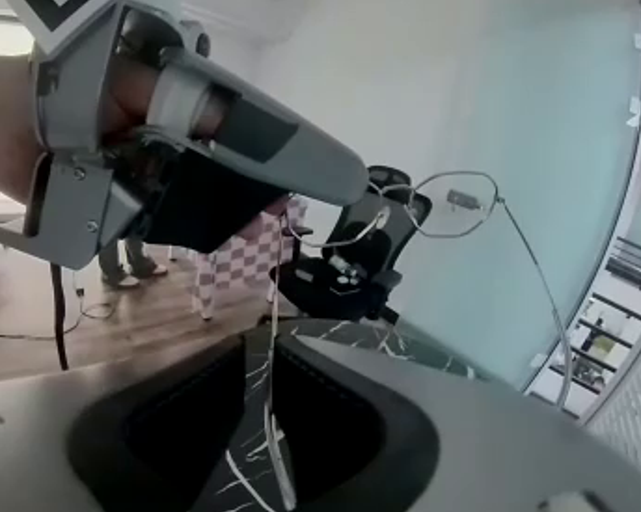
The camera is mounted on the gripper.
### At what distance from the camera does the spot at pixel 522,107 appear in cm? Roughly is fine.
129

### Compare the depth of the spot at pixel 23,350 and the spot at pixel 45,215; which is closer to the camera?
spot at pixel 45,215

### What is the distance between the spot at pixel 522,107 and the spot at pixel 259,153, measured point to point in cm? Roughly is fine.
181

### What is the distance between the camera and the spot at pixel 377,196 in cm? Roughly is fine.
166

### What's the range from the camera to the spot at pixel 405,56 in cm? Roughly is fine.
160

